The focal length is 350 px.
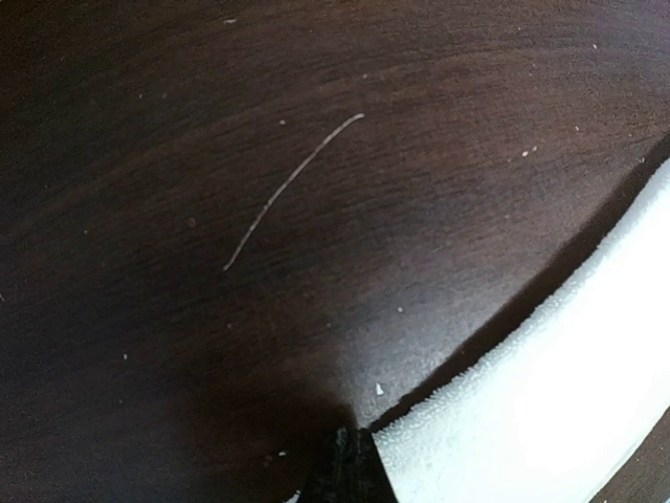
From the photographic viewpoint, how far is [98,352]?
7.7cm

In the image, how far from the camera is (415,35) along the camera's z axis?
9.2 centimetres

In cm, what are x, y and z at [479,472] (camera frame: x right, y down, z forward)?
(5.1, 7.9, 11.0)

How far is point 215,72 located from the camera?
0.080m

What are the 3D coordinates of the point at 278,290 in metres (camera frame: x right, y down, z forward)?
(-0.017, 0.007, 0.088)

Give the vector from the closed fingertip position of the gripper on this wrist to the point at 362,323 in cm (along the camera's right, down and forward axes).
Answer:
(0.4, -3.6, 0.1)

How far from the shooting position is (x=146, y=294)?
80 mm

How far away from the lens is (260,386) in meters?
0.089

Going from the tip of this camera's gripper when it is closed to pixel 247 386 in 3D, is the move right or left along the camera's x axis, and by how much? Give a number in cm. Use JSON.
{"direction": "left", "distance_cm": 2.7}

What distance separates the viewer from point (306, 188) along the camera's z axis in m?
0.088

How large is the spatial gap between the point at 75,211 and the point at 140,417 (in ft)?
0.193

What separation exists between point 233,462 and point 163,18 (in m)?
0.129

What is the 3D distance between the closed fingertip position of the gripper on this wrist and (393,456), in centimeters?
1.7

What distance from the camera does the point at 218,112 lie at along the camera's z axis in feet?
0.266

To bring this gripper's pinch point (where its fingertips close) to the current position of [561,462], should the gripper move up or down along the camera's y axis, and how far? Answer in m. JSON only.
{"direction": "down", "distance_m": 0.039}

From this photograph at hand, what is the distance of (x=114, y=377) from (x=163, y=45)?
0.092 metres

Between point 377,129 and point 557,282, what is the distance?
0.082 m

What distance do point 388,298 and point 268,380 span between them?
0.130ft

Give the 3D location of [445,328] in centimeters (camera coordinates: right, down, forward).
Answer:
(3.0, 2.0, 10.0)

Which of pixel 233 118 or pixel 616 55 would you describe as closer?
pixel 233 118

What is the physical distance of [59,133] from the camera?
0.070 metres

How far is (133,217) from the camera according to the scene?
78 millimetres

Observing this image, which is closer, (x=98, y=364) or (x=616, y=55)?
(x=98, y=364)

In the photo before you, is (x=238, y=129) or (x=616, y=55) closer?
(x=238, y=129)

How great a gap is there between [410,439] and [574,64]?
156 mm
